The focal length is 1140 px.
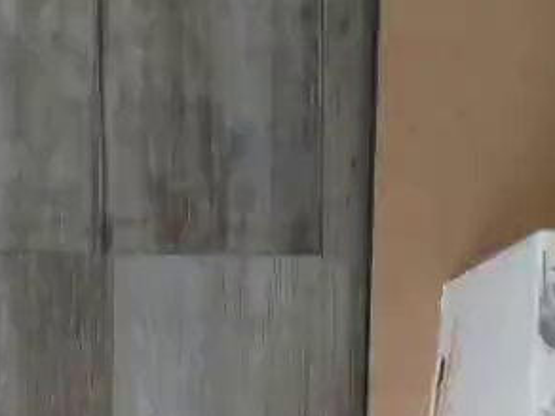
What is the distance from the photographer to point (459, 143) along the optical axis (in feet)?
1.287

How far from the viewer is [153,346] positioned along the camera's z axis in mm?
451

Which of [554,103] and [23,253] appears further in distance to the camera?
[23,253]

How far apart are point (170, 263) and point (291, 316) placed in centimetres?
5.3

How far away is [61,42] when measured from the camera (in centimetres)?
47.0

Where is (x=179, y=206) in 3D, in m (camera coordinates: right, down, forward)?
(-0.039, -0.001, 0.458)

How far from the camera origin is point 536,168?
38.8cm

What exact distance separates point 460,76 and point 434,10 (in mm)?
25

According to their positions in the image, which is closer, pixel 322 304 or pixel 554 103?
pixel 554 103

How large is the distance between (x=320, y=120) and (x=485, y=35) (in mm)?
86

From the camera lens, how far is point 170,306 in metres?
0.453

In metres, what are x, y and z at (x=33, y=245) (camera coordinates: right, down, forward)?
(-0.096, 0.015, 0.459)

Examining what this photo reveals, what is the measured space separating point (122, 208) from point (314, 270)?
0.080 m

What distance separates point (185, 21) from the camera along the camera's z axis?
1.537 feet

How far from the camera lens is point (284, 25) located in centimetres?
46.7

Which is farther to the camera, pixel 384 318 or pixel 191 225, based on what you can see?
pixel 191 225

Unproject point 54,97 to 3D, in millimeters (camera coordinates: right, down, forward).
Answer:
(-88, -43, 467)

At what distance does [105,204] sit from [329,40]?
11.0 centimetres

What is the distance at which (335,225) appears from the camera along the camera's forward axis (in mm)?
454

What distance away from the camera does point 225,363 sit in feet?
1.471

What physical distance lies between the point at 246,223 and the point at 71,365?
3.50 inches
